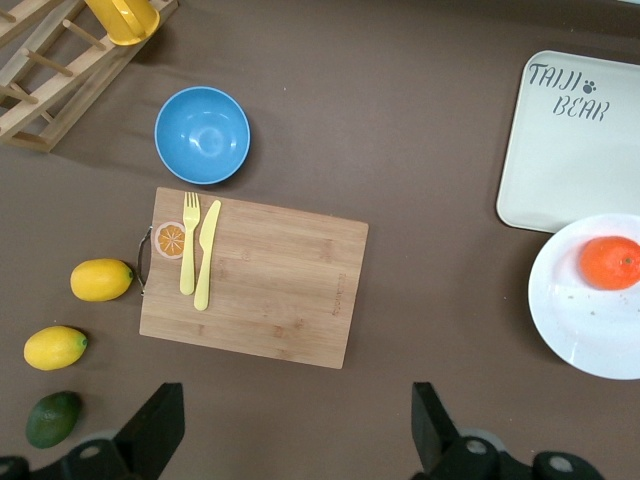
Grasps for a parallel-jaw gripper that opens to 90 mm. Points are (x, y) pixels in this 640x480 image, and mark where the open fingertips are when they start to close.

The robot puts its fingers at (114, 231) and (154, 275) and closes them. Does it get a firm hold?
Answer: No

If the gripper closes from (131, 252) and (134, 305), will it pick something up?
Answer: No

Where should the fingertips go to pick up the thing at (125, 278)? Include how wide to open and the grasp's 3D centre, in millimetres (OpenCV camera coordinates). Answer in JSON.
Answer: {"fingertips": [[104, 252], [106, 305]], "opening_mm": 83, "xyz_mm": [-335, 54, 593]}

